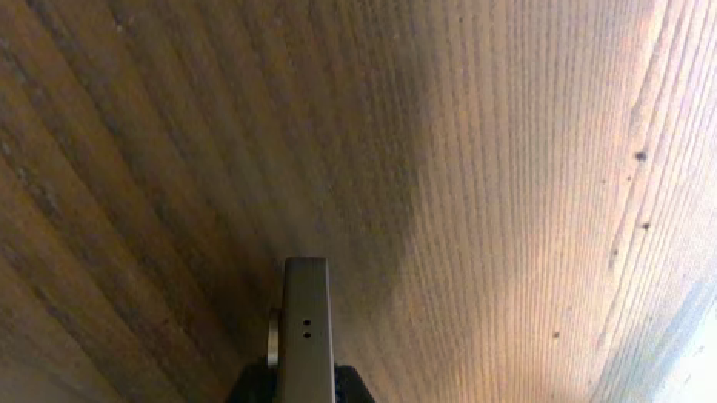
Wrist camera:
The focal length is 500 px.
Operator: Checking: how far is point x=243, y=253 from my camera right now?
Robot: 10cm.
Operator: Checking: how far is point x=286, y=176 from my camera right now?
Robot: 10cm.
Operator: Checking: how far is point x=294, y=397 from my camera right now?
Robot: 8cm.
